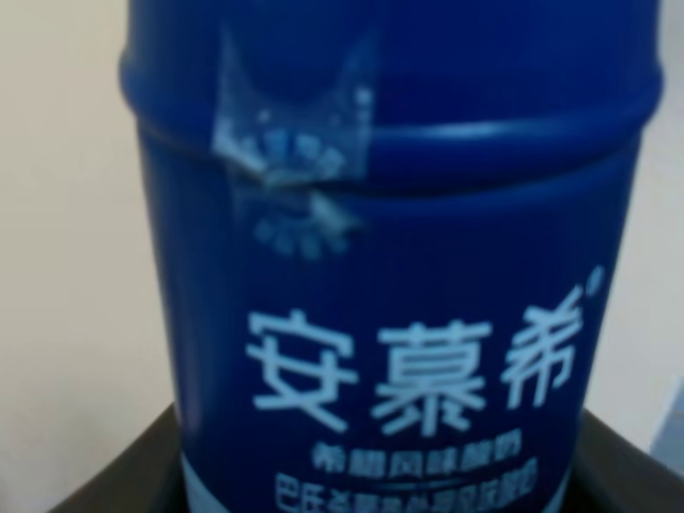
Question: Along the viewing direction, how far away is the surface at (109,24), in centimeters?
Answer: 36 cm

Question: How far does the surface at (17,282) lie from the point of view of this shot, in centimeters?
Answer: 35 cm

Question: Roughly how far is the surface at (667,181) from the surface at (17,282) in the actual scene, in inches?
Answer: 13 in

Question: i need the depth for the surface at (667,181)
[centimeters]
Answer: 33 cm

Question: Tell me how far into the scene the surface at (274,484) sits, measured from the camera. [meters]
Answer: 0.07 m

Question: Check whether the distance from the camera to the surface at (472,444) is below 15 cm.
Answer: yep

